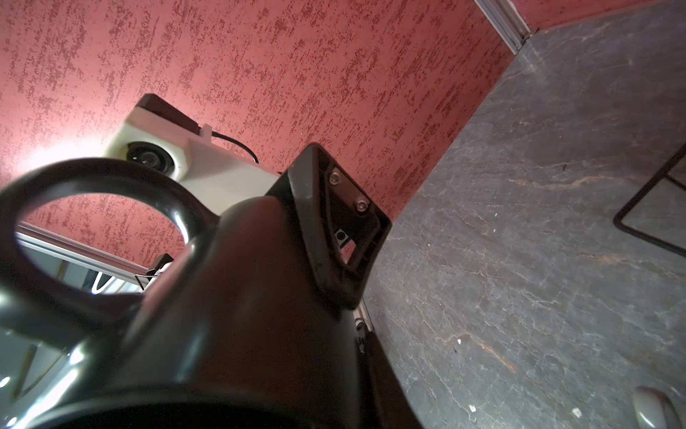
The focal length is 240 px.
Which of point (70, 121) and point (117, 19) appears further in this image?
point (70, 121)

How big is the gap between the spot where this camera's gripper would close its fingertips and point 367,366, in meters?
0.023

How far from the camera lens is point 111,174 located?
0.257 feet

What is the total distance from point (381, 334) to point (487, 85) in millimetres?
657

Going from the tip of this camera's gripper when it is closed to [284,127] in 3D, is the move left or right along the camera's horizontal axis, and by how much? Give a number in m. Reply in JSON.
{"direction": "left", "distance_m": 0.132}

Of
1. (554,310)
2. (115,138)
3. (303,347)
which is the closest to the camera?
(303,347)

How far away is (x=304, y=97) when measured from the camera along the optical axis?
0.580 meters

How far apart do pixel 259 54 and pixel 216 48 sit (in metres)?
0.088

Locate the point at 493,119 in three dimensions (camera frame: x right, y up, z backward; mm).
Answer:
(345, 187, -538)

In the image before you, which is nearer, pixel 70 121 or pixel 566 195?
pixel 566 195

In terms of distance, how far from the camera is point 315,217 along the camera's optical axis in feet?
0.320

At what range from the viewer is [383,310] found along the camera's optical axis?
0.555m

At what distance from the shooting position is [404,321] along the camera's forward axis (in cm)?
49.0

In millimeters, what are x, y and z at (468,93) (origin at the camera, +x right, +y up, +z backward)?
(351, 289, -649)

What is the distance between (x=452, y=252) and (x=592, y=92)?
12.78 inches

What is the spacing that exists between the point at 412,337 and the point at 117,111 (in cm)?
75.8

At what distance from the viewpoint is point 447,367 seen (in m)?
0.379

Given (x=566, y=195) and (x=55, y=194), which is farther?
(x=566, y=195)

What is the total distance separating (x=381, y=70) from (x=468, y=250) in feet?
1.427

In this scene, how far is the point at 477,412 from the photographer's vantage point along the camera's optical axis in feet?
1.057

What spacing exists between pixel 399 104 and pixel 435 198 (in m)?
0.248

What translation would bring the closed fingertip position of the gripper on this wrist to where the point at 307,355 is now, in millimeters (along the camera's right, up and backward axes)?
(-7, 16, 34)

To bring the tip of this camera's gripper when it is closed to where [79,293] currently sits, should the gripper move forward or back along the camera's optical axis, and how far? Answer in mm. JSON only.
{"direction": "back", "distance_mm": 31}

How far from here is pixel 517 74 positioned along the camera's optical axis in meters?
0.537

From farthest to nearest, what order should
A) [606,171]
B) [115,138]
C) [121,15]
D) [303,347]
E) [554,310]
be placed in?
[121,15] → [606,171] → [554,310] → [115,138] → [303,347]

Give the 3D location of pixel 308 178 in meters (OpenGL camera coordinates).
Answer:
(-0.014, 0.013, -0.113)

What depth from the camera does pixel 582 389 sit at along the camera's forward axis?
25.6 centimetres
